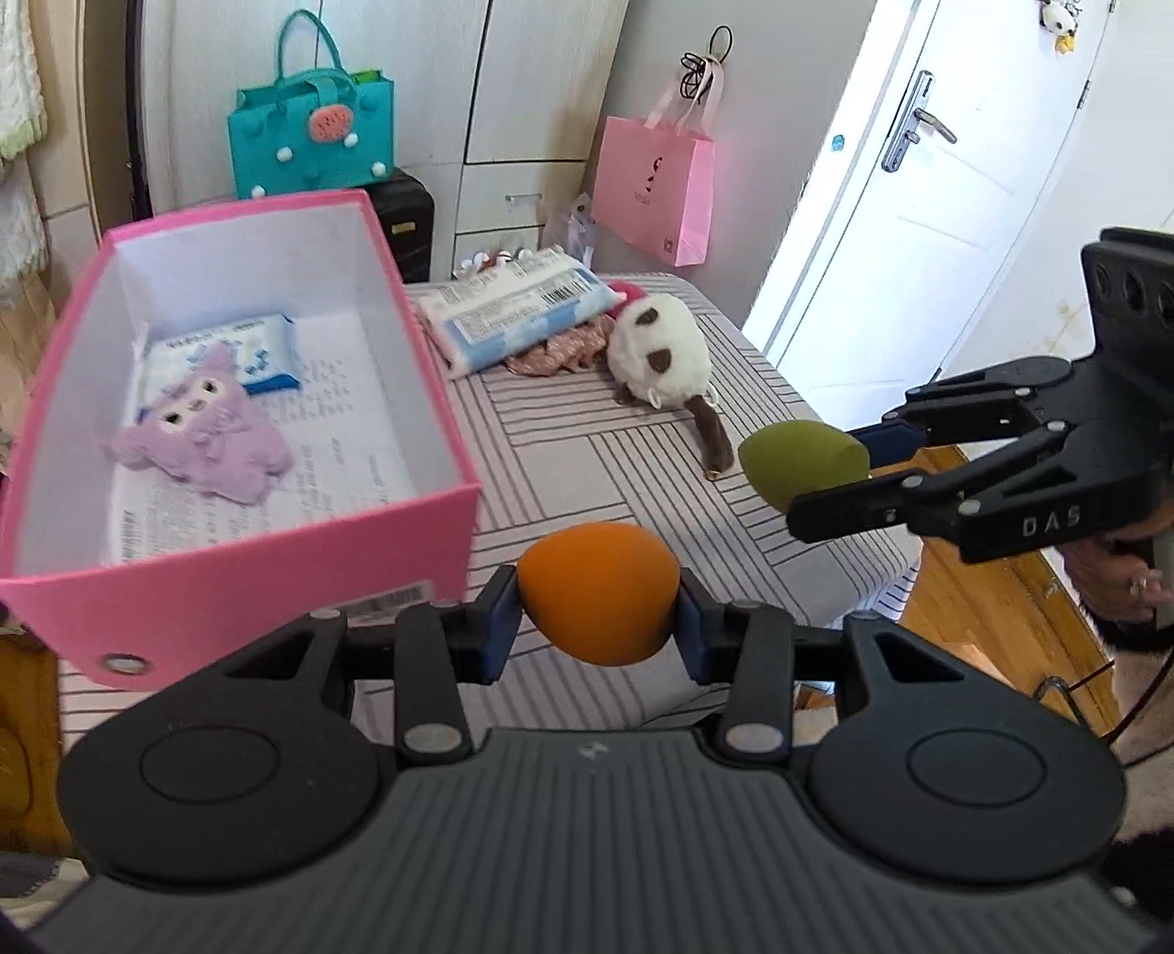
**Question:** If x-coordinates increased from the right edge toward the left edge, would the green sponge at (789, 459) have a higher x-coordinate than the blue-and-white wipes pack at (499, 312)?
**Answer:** no

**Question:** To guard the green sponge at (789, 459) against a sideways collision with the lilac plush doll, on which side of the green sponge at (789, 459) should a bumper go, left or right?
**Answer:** left

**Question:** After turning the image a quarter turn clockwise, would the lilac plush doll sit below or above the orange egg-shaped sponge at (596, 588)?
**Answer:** above

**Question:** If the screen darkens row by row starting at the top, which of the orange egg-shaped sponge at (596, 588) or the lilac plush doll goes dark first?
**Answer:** the lilac plush doll

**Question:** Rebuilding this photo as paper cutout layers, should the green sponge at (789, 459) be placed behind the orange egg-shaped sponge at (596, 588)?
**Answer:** yes

